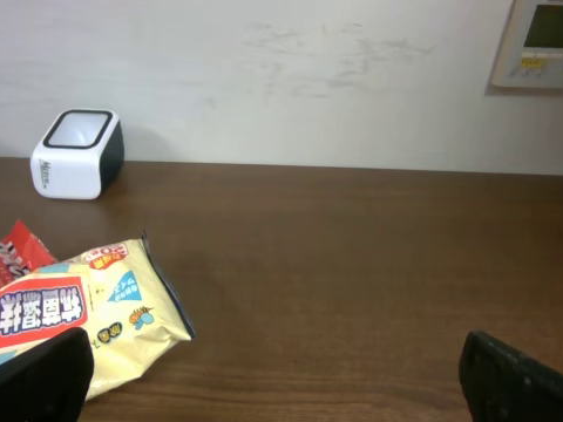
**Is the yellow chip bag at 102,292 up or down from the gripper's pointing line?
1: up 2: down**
2

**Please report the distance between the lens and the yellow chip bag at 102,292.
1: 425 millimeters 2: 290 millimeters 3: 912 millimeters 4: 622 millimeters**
2

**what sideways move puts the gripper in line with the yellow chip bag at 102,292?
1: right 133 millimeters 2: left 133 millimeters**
2

